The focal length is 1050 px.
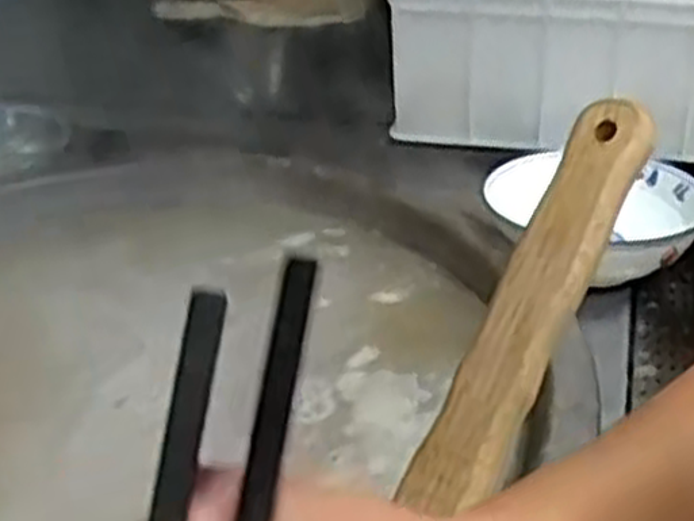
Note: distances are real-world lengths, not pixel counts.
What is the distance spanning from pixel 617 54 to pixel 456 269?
0.263 m

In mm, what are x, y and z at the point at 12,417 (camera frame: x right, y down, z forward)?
(-250, 118, 808)

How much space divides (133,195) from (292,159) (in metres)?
0.162

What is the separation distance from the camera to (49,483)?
2.538 ft

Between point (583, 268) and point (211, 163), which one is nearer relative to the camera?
point (583, 268)

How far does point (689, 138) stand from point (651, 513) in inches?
31.48

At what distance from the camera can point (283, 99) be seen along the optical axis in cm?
130.0

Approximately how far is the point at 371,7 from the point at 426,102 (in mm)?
405

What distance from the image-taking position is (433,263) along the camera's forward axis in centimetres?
94.6

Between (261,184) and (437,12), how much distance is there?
24.3 centimetres

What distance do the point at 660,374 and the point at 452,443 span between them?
1.665 feet

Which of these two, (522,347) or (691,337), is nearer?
(522,347)

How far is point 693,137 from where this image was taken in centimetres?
100.8

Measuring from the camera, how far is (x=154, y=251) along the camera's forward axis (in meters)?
1.027

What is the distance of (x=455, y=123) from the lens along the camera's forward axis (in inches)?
42.01

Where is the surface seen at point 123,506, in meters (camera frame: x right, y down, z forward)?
(-0.161, 0.179, 0.774)

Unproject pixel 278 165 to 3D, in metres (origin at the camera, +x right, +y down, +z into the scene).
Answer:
(-0.069, -0.096, 1.069)

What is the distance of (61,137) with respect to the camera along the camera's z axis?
1087 mm

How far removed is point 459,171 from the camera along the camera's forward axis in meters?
1.051

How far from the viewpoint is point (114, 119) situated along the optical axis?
117.4 cm

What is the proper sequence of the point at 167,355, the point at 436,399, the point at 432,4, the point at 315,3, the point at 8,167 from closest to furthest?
1. the point at 436,399
2. the point at 167,355
3. the point at 432,4
4. the point at 8,167
5. the point at 315,3

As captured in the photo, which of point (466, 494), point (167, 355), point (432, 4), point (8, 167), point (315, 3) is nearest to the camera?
point (466, 494)

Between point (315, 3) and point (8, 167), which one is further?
point (315, 3)
